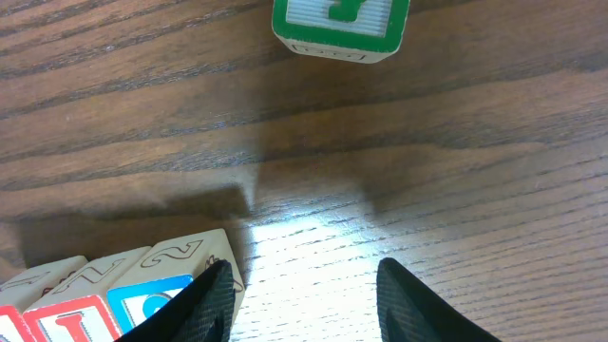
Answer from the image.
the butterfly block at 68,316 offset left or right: Left by 7 cm
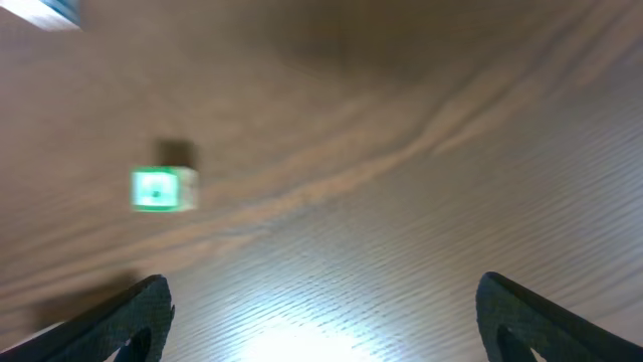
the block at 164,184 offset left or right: Left by 11 cm
